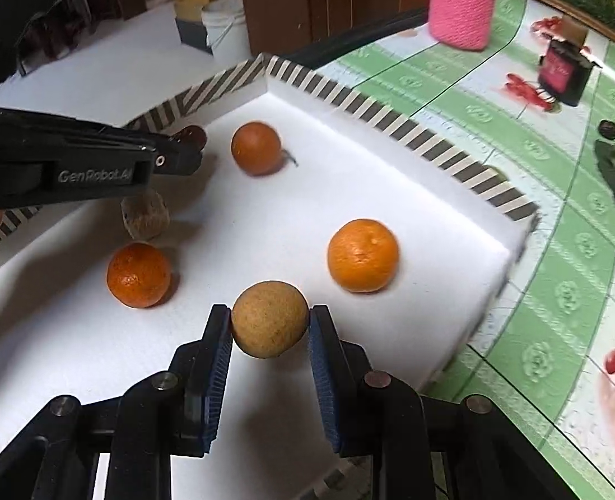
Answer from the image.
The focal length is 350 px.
> In this picture, how far from the camera is the surface at <227, 2>?
[a] 147 cm [b] 103 cm [c] 72 cm [d] 210 cm
a
> What is the distance between the camera and the surface at <264, 310>?
[a] 11 cm [b] 5 cm
a
> How far is the surface at <45, 30> from me, looking through this camera?
[a] 403 cm [b] 197 cm [c] 823 cm [d] 1680 cm
b
> So how far away from us is the surface at <356, 439> in this picture?
[a] 4 cm [b] 23 cm [c] 12 cm [d] 7 cm
d
> Report the depth difference of the surface at <129, 69> with respect to the surface at <369, 11>.
[a] 194 cm [b] 67 cm [c] 96 cm [d] 136 cm
b
